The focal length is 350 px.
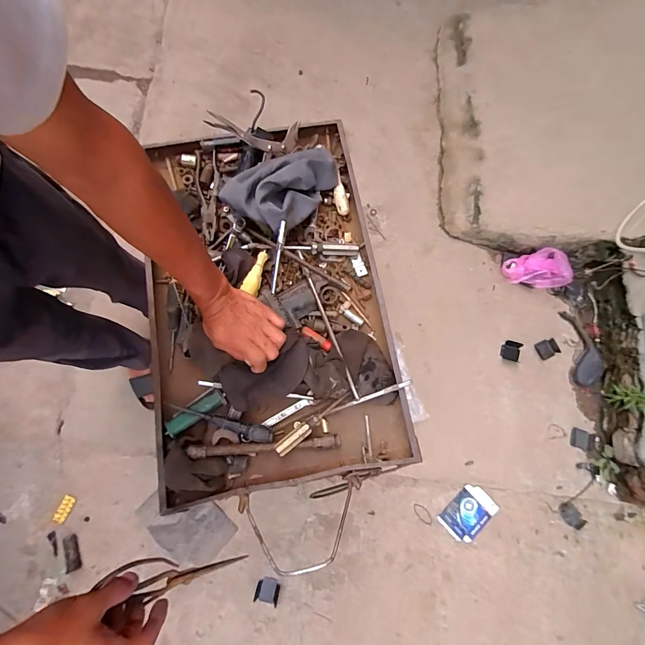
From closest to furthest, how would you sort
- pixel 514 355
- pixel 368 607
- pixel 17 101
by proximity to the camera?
pixel 17 101 → pixel 368 607 → pixel 514 355

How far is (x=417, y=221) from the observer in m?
1.461

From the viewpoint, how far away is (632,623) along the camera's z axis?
1145 mm

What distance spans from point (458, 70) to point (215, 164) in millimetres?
1416

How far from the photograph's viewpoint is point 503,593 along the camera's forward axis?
1.158 metres

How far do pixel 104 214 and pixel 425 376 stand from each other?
115.1 cm

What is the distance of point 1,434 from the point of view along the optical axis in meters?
1.222

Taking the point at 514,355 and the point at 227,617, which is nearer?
the point at 227,617

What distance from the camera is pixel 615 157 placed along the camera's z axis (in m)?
1.337

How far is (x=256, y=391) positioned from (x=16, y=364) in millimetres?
1196

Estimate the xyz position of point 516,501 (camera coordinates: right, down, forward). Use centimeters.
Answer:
(67.3, 62.4, 123.1)

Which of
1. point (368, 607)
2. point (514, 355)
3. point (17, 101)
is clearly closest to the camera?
point (17, 101)

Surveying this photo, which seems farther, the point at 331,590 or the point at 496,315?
the point at 496,315

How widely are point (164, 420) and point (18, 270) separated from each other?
343mm

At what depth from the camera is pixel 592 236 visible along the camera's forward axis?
50.78 inches

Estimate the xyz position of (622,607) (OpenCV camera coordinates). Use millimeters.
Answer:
(978, 930, 1154)

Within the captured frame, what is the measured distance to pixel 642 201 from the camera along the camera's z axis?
48.54 inches

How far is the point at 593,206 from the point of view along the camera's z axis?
1.301 m

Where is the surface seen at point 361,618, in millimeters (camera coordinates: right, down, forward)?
(124, 954, 1143)

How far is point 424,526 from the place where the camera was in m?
1.206

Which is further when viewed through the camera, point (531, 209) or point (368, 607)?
point (531, 209)

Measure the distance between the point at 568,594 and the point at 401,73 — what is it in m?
2.123

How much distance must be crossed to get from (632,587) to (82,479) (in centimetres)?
187.1
